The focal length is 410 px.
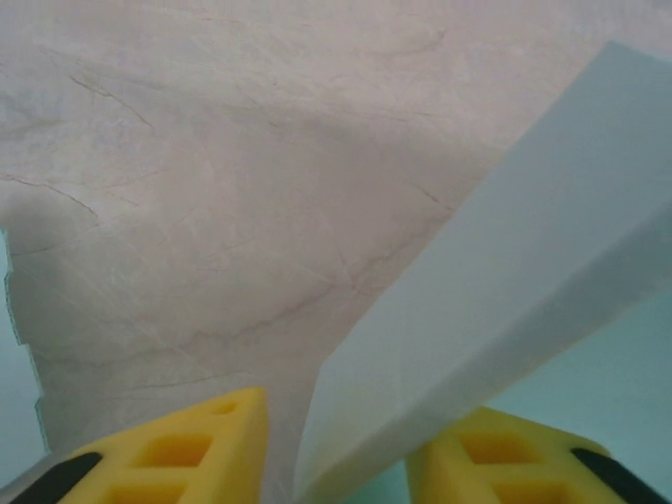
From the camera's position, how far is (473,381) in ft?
0.19

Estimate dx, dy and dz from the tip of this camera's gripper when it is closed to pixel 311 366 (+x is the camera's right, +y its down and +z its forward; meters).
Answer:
(-0.008, 0.011, 0.076)

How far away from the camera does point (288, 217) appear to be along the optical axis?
197 millimetres

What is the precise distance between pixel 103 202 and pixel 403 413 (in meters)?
0.17

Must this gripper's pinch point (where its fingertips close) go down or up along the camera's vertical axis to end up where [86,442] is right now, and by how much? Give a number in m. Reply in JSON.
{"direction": "down", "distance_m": 0.031}

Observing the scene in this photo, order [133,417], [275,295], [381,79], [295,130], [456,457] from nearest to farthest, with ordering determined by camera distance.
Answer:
[456,457], [133,417], [275,295], [295,130], [381,79]

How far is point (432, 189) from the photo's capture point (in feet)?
0.72

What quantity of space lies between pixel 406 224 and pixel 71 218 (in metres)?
0.15

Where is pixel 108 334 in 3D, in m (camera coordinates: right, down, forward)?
(-0.087, 0.032, 0.160)

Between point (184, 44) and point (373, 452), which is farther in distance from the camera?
point (184, 44)

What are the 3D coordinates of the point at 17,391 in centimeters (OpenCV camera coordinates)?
(-9.6, 4.2, 12.5)

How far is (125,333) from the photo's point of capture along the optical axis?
0.16 meters

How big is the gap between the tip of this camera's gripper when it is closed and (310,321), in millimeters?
85

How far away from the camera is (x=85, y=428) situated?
14.5 centimetres

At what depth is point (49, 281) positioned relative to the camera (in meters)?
0.17

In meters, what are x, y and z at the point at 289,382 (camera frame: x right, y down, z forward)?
(-0.016, 0.052, 0.165)

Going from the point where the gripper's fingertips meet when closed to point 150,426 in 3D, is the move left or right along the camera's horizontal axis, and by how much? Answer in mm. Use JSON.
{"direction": "left", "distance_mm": 32}

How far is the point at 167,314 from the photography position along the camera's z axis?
168mm

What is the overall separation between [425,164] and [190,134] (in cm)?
12.5

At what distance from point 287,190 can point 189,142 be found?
2.18 inches

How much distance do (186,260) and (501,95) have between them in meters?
0.22

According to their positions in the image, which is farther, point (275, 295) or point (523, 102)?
point (523, 102)

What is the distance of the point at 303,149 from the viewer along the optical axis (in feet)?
0.71

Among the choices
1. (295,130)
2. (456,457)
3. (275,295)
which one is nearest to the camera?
(456,457)

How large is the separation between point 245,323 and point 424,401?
11.8cm

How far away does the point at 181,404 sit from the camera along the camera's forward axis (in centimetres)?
15.4

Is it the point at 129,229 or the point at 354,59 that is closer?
the point at 129,229
